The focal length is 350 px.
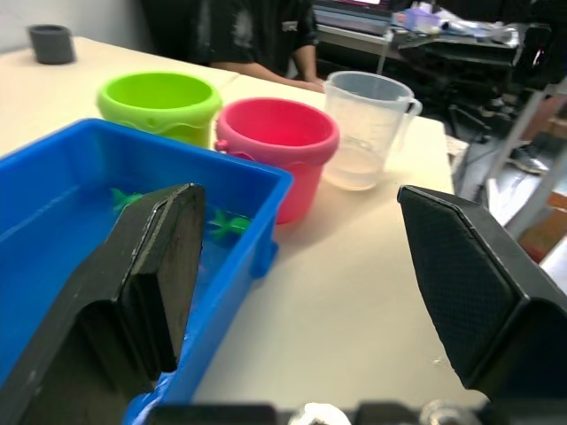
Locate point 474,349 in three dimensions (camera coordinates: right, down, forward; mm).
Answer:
(36, 26, 63)

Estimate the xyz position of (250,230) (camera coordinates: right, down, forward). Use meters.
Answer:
(-0.021, 0.014, 0.231)

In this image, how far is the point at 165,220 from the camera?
6.7 centimetres

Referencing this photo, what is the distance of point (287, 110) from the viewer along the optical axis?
14.61 inches

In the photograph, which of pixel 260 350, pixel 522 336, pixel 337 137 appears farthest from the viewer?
pixel 337 137

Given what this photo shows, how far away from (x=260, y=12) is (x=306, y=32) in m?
0.191

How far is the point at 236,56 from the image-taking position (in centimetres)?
90.9

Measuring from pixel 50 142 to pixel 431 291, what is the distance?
1.016 feet

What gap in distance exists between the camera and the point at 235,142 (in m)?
0.294

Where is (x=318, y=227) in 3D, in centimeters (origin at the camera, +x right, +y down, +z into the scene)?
(3.8, 1.9, 35.5)

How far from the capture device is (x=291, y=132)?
0.377 m

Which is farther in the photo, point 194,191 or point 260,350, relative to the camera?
point 260,350

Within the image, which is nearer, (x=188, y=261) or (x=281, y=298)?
(x=188, y=261)

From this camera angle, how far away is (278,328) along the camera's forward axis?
253 mm

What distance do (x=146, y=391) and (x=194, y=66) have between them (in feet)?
2.746

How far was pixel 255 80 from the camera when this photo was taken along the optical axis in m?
0.792

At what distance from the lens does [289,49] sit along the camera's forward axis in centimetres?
100.1

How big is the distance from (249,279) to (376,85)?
281 millimetres

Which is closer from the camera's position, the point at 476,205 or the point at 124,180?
the point at 476,205

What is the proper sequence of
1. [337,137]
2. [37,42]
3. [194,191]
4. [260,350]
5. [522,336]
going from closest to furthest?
[522,336] → [194,191] → [260,350] → [337,137] → [37,42]

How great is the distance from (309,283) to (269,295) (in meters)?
0.037

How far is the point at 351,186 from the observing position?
0.418m

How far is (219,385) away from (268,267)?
10.3cm
